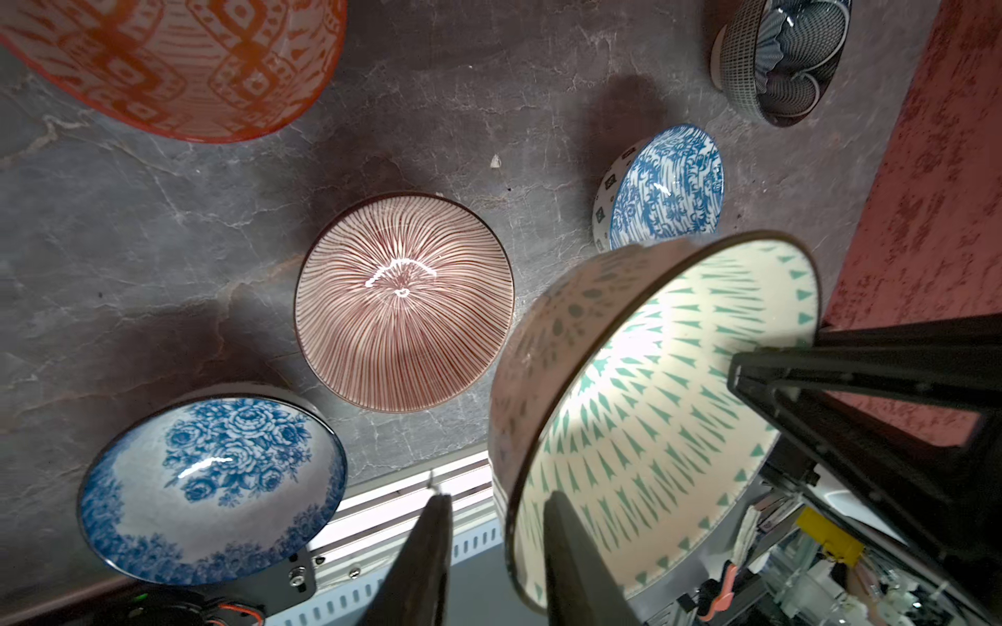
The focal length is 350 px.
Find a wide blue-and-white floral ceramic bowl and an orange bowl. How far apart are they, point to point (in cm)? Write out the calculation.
Wide blue-and-white floral ceramic bowl: at (214, 490), depth ≈ 22.5 cm
Orange bowl: at (200, 70), depth ≈ 16.4 cm
Gap in the image plane ≈ 21.7 cm
Depth gap = 22.5 - 16.4 = 6.1 cm
Straight-line distance = sqrt(gap in the image plane^2 + depth gap^2) = sqrt(21.7^2 + 6.1^2) = 22.5 cm
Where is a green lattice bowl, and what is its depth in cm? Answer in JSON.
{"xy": [621, 424], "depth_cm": 15.3}
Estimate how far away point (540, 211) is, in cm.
28.2
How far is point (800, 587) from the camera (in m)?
0.919
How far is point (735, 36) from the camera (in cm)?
26.2
